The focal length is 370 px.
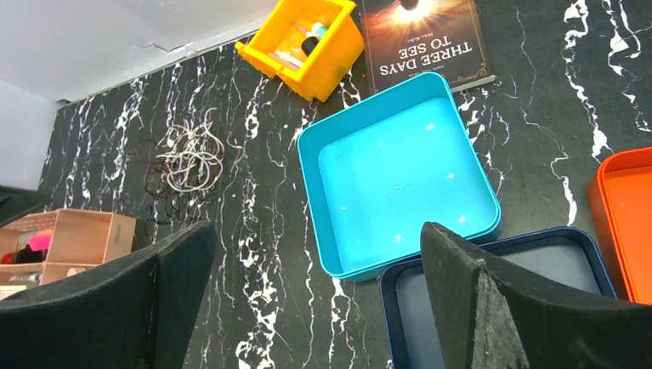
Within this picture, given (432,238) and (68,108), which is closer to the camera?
(432,238)

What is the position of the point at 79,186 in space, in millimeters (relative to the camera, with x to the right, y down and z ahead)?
(-482, 4, 726)

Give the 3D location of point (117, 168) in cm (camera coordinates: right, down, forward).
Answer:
(-38.6, -2.9, 68.8)

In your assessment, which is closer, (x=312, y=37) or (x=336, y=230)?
(x=336, y=230)

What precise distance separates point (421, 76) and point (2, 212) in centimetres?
46.4

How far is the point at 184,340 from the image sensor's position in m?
0.119

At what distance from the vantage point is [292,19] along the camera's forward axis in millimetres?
577

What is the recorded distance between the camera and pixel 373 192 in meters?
0.441

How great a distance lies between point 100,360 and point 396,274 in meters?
0.337

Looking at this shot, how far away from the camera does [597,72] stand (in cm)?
37.0

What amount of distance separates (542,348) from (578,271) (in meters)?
0.327

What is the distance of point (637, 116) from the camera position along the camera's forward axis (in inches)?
13.48

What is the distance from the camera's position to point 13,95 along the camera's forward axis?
810mm

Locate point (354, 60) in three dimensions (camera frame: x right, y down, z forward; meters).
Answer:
(0.040, -0.171, 0.510)

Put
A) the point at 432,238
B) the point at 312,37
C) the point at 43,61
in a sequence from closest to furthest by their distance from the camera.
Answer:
the point at 432,238
the point at 312,37
the point at 43,61

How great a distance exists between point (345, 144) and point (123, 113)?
0.504m

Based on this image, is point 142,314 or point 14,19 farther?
point 14,19

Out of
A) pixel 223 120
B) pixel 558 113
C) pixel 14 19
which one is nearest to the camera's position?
pixel 558 113

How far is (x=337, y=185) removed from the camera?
0.466m

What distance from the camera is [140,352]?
92 mm

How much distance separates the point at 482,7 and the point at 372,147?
0.221 m

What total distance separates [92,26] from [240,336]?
59.5cm

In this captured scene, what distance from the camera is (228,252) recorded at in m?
0.515
